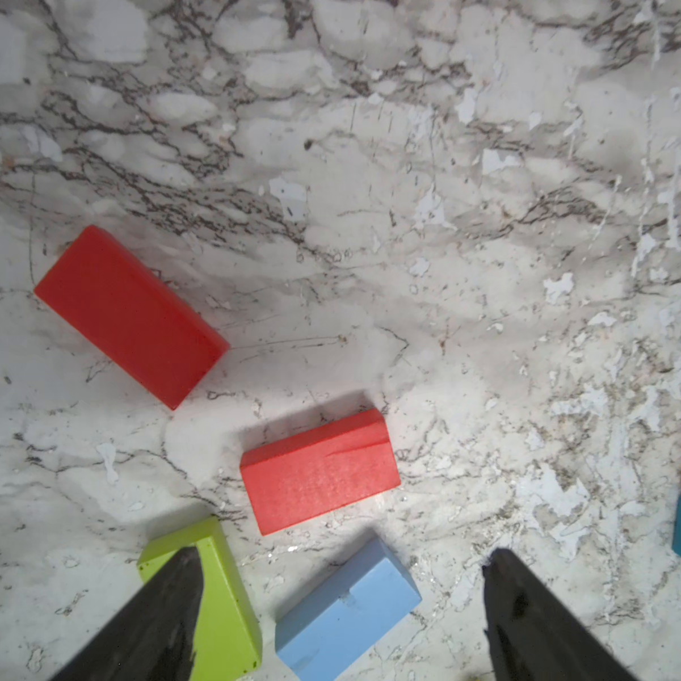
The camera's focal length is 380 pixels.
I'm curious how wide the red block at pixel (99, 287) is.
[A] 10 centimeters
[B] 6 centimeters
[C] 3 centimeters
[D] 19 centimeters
C
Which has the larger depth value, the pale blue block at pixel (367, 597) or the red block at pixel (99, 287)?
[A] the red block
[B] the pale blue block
B
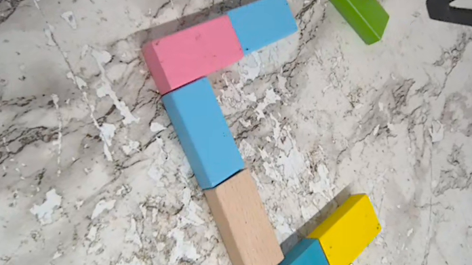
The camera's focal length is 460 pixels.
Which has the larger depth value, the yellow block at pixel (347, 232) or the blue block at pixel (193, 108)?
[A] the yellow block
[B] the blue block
A
